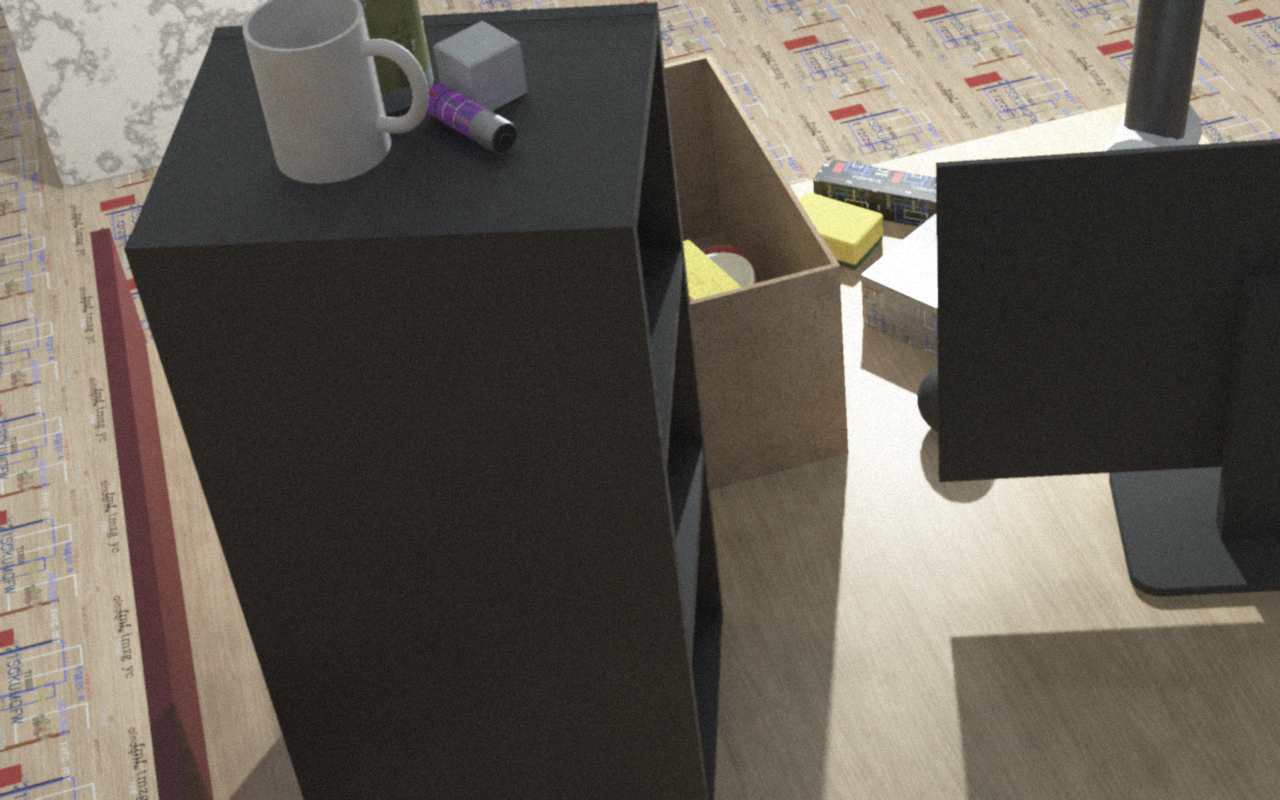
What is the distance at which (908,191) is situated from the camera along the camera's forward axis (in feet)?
7.18

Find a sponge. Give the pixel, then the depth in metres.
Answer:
[845, 228], 2.157 metres

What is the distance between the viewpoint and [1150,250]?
1.63 m

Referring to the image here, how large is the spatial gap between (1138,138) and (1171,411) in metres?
0.33

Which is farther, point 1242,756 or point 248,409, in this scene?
point 1242,756

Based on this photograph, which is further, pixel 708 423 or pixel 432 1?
pixel 432 1

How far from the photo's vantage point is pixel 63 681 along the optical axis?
280.1cm

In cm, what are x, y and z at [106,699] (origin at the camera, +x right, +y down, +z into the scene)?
(-70.9, 39.8, 276.8)

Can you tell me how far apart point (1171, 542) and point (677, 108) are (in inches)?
26.37

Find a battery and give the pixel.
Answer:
(471, 119)

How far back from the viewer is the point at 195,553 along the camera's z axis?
6.346 feet

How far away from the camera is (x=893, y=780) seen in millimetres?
1654

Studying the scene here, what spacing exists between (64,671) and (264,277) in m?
1.70

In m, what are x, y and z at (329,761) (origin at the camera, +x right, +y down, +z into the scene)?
(-0.234, 0.273, 1.572)

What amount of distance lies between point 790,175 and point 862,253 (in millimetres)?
1383

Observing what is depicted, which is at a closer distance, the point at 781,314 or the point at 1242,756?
the point at 1242,756

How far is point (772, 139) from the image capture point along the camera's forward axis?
360.8 centimetres

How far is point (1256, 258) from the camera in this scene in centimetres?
163.5

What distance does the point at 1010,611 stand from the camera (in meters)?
1.78
